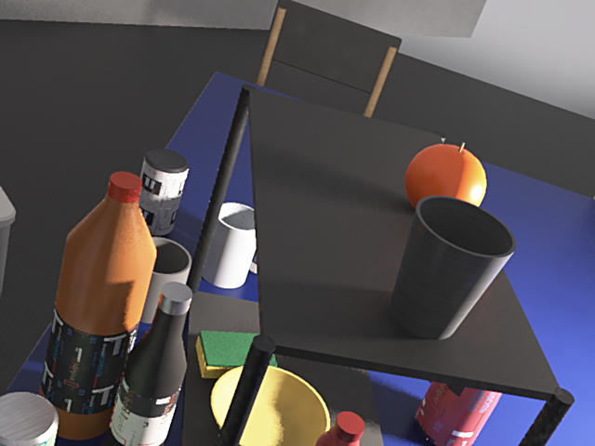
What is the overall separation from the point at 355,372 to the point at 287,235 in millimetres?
426

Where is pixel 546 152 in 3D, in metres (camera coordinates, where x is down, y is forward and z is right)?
(-0.397, 4.561, 1.405)

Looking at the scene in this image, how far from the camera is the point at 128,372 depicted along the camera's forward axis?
2.642 ft

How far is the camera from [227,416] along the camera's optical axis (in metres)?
0.632

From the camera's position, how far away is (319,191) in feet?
2.667

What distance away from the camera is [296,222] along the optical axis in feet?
2.463

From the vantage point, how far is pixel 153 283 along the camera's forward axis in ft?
3.395

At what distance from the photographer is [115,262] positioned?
762 mm

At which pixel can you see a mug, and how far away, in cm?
(231, 246), 114.3 cm

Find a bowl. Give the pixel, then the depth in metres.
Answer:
(276,410), 0.989 metres

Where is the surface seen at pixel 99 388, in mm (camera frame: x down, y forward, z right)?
(174, 847, -207)

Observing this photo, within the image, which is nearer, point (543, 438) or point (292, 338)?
point (292, 338)

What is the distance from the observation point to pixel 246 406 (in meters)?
0.619

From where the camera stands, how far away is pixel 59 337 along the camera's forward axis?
0.817 m

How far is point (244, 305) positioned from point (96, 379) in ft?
1.118

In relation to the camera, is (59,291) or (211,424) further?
(211,424)

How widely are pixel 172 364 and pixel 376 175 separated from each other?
29.8 centimetres

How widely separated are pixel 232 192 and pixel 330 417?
0.522 meters

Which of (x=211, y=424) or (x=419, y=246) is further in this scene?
(x=211, y=424)
